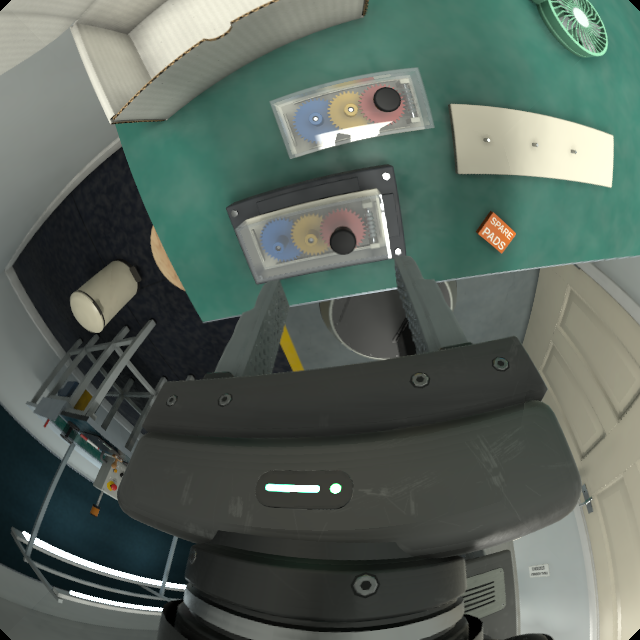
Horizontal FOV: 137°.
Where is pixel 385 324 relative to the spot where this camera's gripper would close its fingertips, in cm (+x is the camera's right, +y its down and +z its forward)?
(24.0, 3.8, 85.3)

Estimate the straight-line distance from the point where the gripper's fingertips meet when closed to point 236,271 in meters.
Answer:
0.21

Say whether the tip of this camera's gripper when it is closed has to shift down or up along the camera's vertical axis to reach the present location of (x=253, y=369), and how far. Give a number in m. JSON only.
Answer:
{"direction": "down", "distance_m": 0.041}

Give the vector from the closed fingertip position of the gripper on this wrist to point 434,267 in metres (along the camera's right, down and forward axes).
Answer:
(0.125, -0.041, 0.143)

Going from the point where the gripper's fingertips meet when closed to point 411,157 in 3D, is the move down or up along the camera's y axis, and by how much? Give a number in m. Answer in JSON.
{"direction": "up", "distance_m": 0.141}

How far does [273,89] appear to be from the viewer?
0.621ft

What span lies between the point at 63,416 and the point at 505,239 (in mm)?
1756

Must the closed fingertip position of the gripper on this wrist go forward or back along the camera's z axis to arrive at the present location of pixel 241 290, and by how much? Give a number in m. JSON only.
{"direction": "forward", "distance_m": 0.185}

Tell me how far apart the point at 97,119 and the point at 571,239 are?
1192mm

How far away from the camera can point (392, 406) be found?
0.05m

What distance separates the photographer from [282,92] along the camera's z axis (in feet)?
0.63

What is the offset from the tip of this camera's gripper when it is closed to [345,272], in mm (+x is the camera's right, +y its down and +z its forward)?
(19, -34, 158)

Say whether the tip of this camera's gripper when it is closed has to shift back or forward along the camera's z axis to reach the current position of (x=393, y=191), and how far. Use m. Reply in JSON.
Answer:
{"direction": "forward", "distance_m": 0.074}

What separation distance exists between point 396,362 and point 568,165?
1.154 ft

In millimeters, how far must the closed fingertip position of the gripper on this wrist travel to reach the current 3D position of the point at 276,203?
136

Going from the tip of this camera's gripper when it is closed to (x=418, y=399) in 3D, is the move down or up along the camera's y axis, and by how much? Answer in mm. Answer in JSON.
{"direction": "down", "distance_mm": 38}

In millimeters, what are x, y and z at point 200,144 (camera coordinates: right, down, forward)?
(-128, -188, 224)

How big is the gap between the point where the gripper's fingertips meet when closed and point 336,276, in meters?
0.17

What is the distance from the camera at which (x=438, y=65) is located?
15.6 cm

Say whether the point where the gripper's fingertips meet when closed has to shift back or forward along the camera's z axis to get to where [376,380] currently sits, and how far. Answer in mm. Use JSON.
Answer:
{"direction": "back", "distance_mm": 90}
